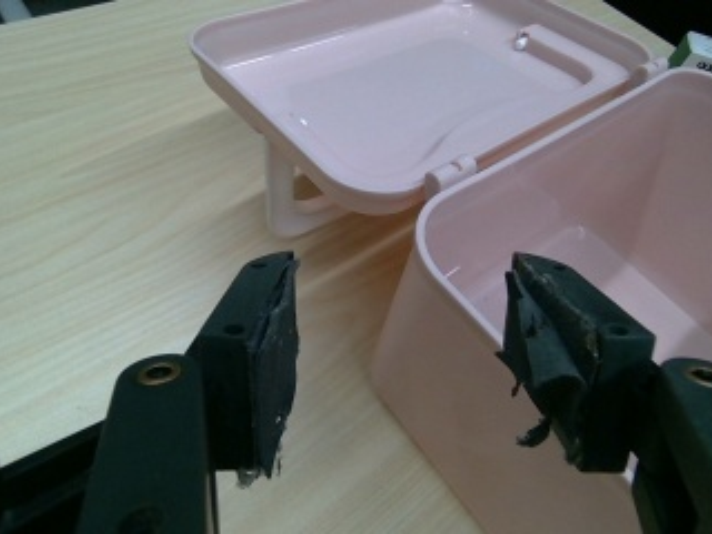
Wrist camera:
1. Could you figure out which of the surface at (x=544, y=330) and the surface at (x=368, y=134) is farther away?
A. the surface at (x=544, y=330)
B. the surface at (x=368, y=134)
B.
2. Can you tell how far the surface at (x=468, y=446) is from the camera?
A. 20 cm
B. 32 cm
A.
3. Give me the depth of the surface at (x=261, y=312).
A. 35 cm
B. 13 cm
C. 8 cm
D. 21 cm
C.
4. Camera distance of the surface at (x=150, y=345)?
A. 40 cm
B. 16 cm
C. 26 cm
C.
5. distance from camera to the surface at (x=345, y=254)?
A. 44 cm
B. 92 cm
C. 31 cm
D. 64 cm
C.
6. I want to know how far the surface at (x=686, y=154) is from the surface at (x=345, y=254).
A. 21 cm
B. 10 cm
A.
